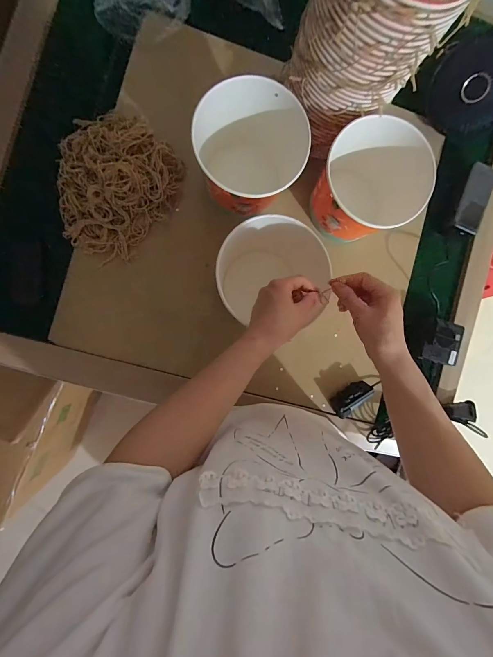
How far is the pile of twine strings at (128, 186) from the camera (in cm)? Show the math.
Edge pixels: (112, 111), (112, 259)
True size ~ 23.3 cm
Size in the image = 259 - 111 = 148 px
Focal length ~ 310 px
Distance from the camera = focal length * true size / size in the image = 310 * 23.3 / 148 = 48.8 cm
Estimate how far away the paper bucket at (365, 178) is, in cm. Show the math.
Edge pixels: (368, 115), (368, 235)
True size ~ 19.6 cm
Size in the image = 235 - 115 = 120 px
Distance from the camera = focal length * true size / size in the image = 310 * 19.6 / 120 = 50.6 cm
